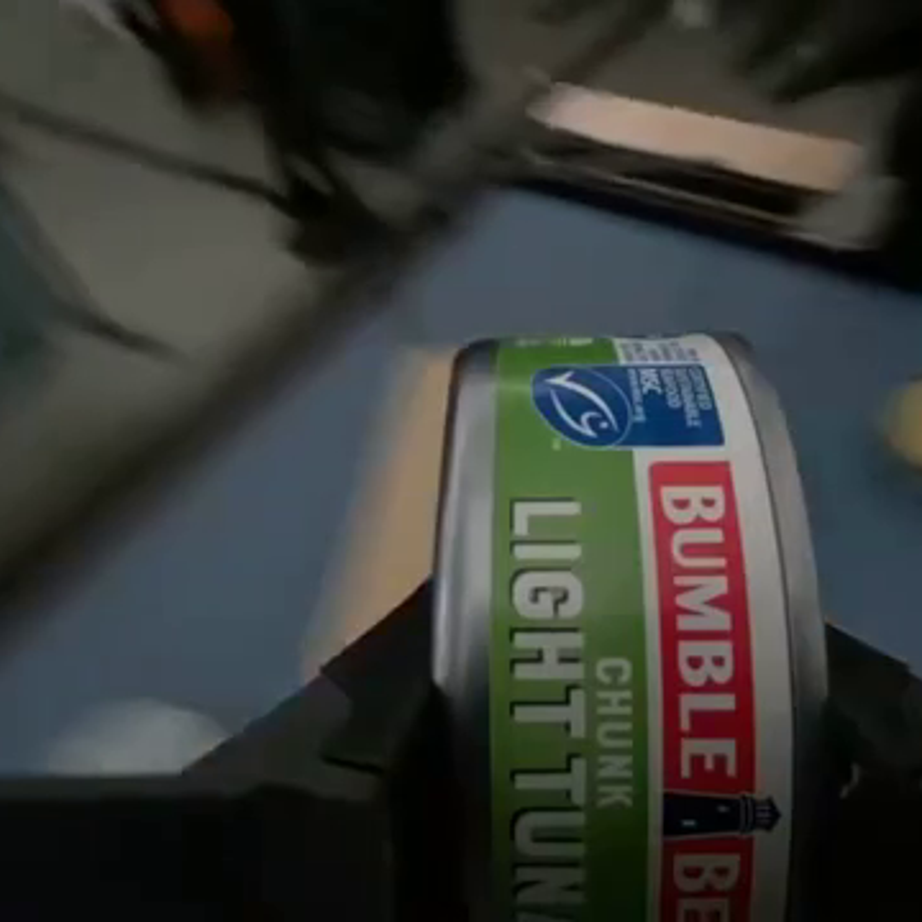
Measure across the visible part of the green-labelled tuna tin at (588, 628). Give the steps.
True size ≈ 3.5 cm
Opposite edges: (439, 628), (820, 628)
Size in the image = 820 − 439 = 381 px
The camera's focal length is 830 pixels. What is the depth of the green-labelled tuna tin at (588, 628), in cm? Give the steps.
Distance = focal length × true size ÷ size in the image = 830 × 3.5 ÷ 381 = 7.6 cm
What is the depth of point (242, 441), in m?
0.616
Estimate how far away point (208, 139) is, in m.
2.833
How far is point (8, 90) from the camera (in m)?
3.247
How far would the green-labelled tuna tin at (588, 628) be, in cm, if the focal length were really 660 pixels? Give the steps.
Distance = focal length × true size ÷ size in the image = 660 × 3.5 ÷ 381 = 6.1 cm
